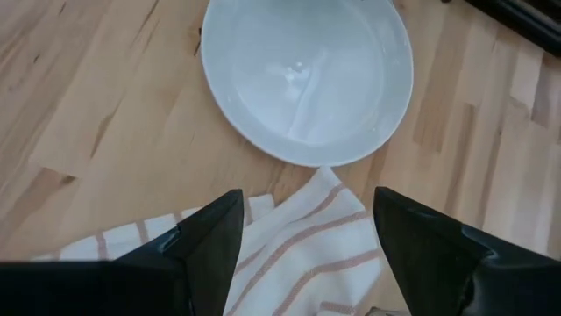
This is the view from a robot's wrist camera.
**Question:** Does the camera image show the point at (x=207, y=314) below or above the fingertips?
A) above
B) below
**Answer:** B

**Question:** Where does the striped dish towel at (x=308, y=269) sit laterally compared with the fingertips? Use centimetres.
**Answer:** Right: 1.3cm

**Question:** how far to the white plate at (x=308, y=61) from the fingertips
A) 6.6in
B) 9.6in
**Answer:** B

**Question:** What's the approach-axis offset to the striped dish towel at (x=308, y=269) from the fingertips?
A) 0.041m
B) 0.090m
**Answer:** B

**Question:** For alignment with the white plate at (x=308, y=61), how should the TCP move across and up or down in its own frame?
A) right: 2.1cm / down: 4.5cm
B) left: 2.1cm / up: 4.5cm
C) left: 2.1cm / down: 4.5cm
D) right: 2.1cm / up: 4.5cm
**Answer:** D

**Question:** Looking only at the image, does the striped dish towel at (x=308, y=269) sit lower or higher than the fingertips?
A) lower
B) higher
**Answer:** A

